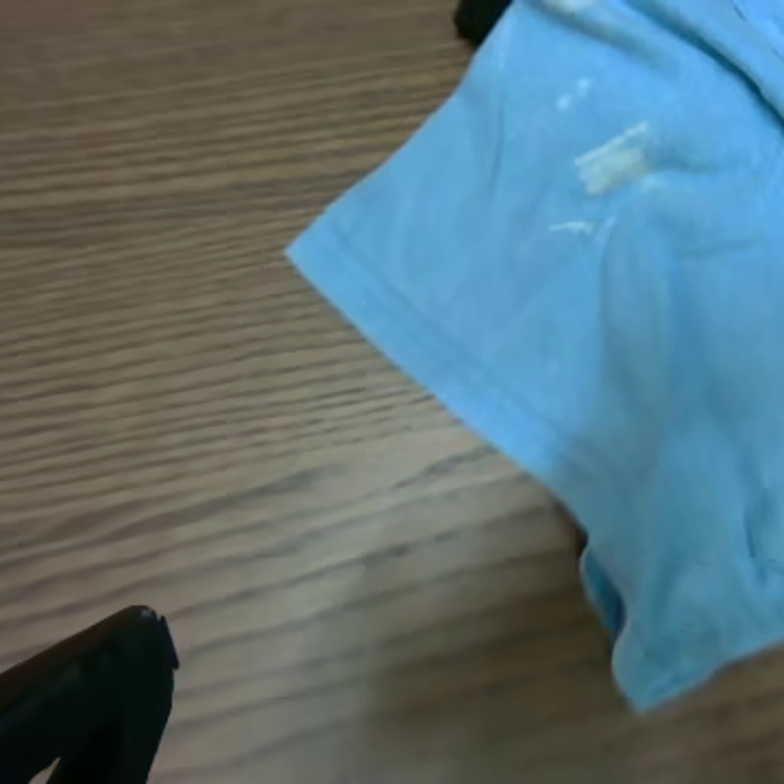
Find: distance between gripper tips and the blue cloth at (x=774, y=260). Report lengths in cm. Round it. about 14 centimeters
